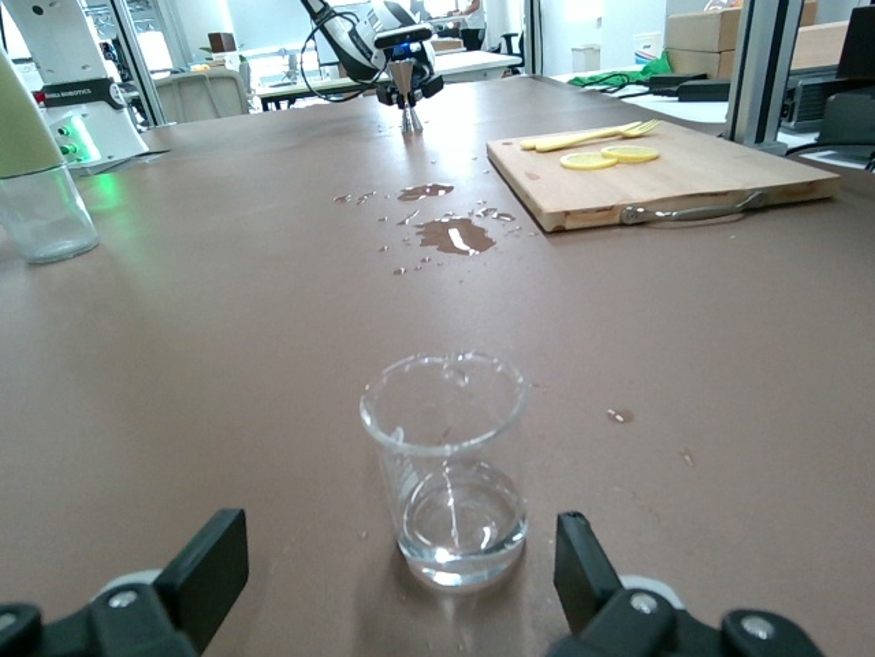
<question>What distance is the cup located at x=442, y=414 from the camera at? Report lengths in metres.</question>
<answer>0.239 metres.</answer>
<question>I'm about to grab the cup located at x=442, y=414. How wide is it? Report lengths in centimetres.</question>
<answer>5.3 centimetres.</answer>
